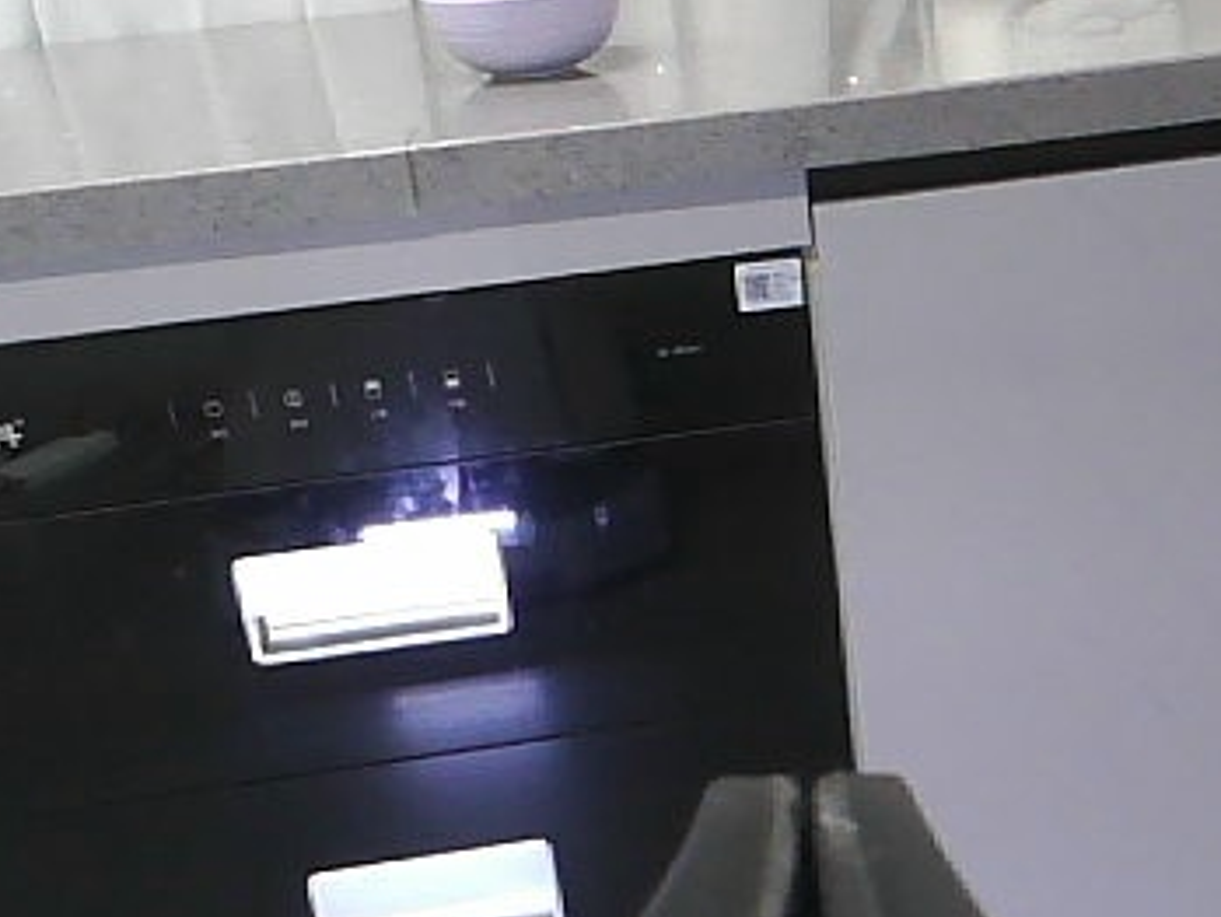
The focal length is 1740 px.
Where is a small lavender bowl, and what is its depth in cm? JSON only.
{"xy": [526, 19], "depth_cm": 111.4}
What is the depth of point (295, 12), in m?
1.580
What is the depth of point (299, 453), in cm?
107.1
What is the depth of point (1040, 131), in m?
1.020
